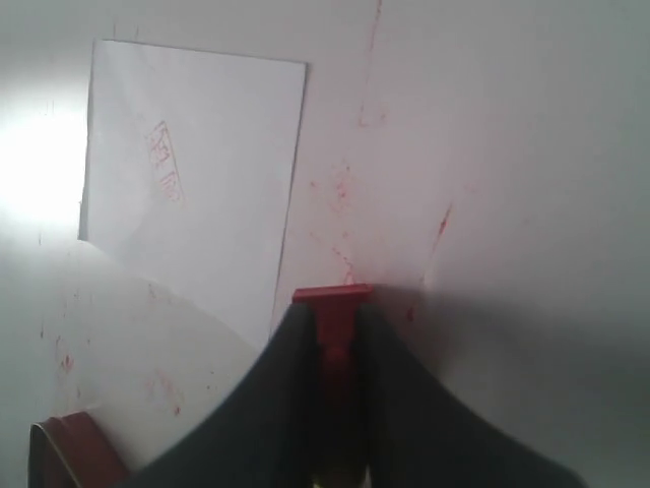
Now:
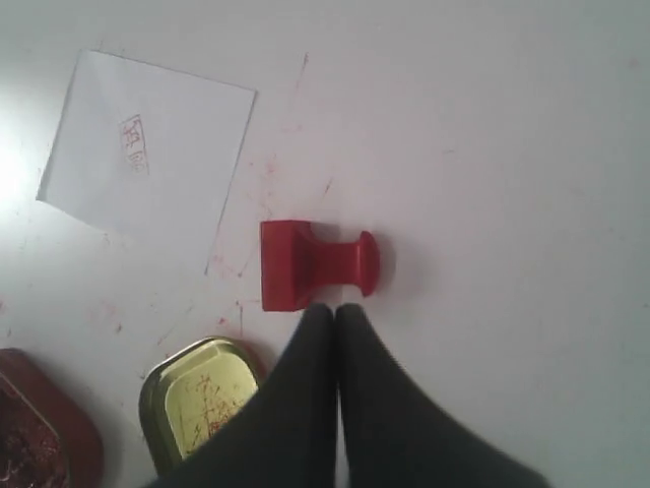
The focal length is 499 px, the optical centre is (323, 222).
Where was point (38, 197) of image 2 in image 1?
[79, 236]
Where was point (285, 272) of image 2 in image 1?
hidden
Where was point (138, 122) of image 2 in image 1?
[165, 132]
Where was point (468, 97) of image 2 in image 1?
out of view
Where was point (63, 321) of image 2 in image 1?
[122, 390]
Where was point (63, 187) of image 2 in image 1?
[102, 223]
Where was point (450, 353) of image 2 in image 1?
out of view
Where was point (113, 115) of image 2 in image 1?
[137, 125]
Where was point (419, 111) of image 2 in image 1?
[634, 56]
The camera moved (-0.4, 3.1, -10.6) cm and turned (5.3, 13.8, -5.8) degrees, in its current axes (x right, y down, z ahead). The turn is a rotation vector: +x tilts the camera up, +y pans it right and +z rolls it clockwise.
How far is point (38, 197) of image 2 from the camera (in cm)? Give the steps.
In image 1: (79, 236)
Lens distortion: small
Without the rotation = (79, 236) rotated by (-5.3, -13.8, 5.8) degrees = (-98, 253)
Shift in x = -98 - 38 = -136 px
Pixels from centre = -98 - 323 = -421 px
Depth = (focal length · move right - pixels from centre · move ahead) / shift = (499 · (-0.4) - (-421) · (-10.6)) / (-136) = (-199.6 - 4462.6) / (-136) = -4662.2 / (-136) = 34.3 cm
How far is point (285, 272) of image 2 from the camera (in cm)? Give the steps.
In image 1: hidden, so can't triangulate
Estimated depth ≈ 22.4 cm
